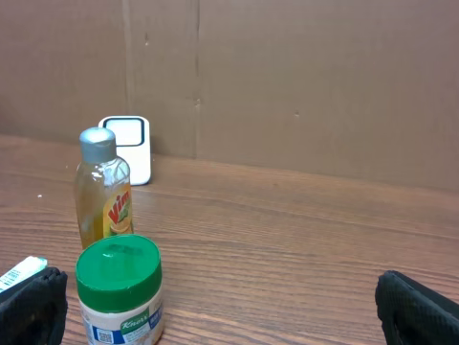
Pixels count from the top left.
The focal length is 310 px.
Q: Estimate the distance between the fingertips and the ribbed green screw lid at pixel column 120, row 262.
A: approximately 178 millimetres
